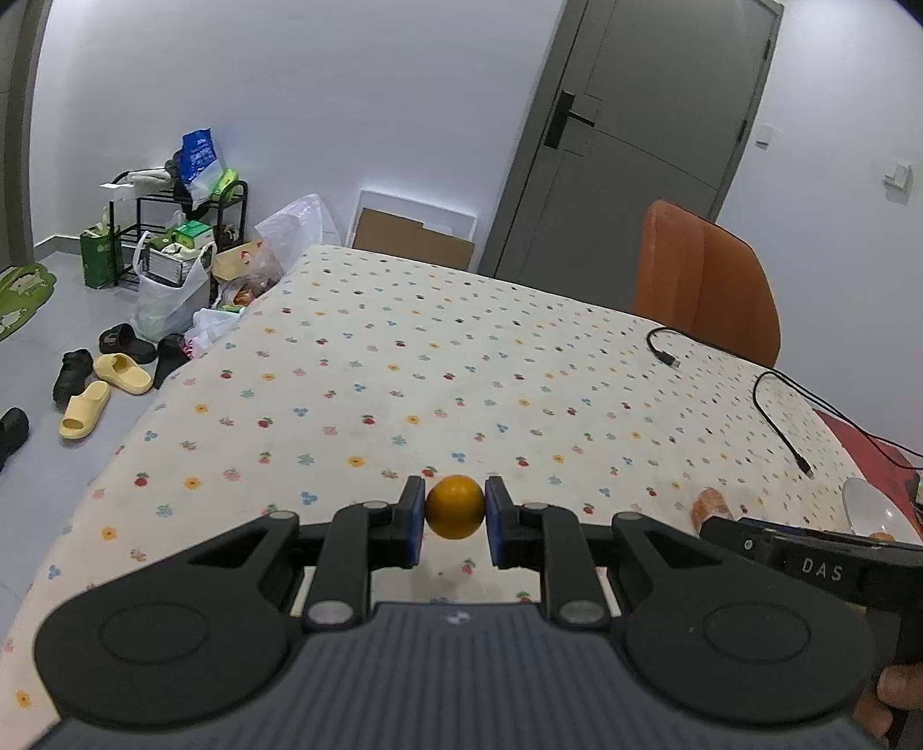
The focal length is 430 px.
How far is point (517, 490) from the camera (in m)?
0.221
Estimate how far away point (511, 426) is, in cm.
26.5
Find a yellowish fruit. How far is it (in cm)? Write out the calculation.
Pixel: (456, 501)
Endpoints: (454, 475), (454, 539)
Size in pixels = 539 - 475 = 64 px
Real size ~ 2.0 cm
Distance = focal length * real size / size in pixels = 430 * 2.0 / 64 = 13.4 cm
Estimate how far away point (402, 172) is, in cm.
146.4
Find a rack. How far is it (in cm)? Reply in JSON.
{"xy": [232, 196], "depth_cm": 139.1}
